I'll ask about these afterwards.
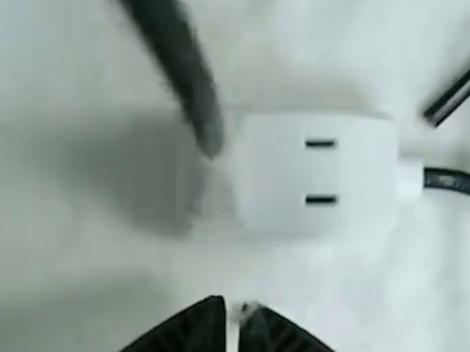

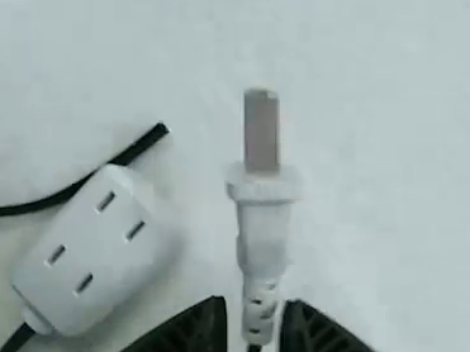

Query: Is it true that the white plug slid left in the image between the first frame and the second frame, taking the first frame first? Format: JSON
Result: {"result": "yes"}
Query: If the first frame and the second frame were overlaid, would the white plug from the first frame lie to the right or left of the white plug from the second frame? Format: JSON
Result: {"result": "right"}
